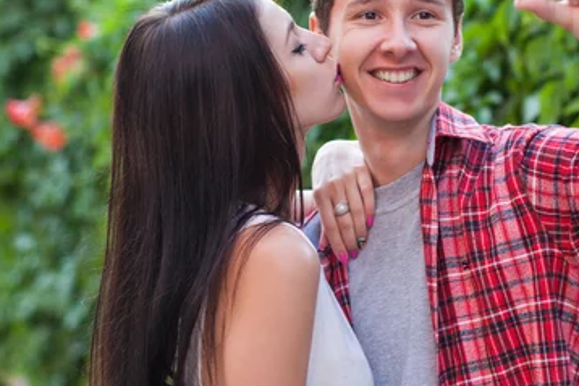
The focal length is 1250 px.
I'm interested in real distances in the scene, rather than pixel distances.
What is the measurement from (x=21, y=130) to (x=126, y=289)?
420cm

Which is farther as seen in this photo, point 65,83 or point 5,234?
point 5,234

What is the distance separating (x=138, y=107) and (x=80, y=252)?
10.9ft

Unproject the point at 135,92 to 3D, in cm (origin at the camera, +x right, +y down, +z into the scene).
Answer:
(-25, -17, 206)

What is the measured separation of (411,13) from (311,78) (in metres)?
0.20

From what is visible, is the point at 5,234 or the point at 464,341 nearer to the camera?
the point at 464,341

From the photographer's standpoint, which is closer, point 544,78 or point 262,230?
point 262,230

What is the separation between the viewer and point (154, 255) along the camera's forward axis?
2038 millimetres

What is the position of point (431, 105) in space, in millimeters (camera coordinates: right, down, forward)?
(238, -147, 2089)

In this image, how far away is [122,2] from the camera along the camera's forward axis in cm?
439

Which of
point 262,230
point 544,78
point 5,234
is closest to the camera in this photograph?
point 262,230

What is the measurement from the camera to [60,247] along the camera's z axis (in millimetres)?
5638

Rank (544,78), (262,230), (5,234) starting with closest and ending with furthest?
1. (262,230)
2. (544,78)
3. (5,234)

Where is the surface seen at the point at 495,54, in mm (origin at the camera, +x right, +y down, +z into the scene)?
(541, -365, 3252)

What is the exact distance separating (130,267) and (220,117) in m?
0.30

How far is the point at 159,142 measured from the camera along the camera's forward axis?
203cm

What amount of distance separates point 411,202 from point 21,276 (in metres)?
4.14

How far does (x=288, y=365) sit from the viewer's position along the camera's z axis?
186 cm

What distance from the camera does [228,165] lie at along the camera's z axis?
2.01 metres

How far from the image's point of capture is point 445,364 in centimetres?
199

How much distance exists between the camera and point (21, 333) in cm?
608

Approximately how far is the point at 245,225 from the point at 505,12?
137cm

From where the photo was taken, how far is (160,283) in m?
1.99
